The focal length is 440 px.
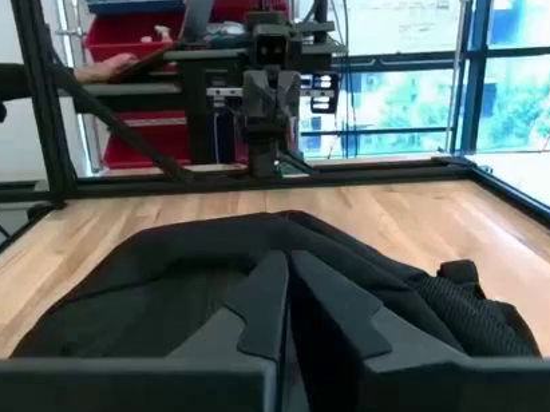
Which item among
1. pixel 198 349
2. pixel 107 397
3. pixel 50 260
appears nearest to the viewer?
pixel 107 397

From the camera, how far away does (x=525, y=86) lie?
11.370ft

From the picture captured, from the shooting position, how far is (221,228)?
16.12 inches

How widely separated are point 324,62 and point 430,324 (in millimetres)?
412

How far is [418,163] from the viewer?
2.633ft

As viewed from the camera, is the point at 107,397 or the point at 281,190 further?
the point at 281,190

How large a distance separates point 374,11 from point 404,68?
488 mm

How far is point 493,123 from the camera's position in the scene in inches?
140.05

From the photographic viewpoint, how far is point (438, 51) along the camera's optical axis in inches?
128.27

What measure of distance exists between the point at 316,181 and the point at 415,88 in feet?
9.603

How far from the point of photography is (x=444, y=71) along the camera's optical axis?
333.8 centimetres

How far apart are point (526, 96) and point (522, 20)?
1.905ft

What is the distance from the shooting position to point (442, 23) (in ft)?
10.468

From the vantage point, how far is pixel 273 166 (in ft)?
2.446

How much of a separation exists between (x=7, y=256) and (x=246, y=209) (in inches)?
12.75

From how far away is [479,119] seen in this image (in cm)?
352.8

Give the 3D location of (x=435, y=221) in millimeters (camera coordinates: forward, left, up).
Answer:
(591, -213, -20)

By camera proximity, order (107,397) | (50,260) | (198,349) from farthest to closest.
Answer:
(50,260) > (198,349) > (107,397)

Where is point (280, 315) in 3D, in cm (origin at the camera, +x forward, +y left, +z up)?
(7.1, -0.1, -1.8)

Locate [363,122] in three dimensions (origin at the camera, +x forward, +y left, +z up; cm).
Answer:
(340.6, -68.1, 65.3)

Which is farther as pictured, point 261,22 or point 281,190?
point 281,190

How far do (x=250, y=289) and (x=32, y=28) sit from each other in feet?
2.257

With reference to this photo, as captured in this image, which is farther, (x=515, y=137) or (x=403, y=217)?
(x=515, y=137)
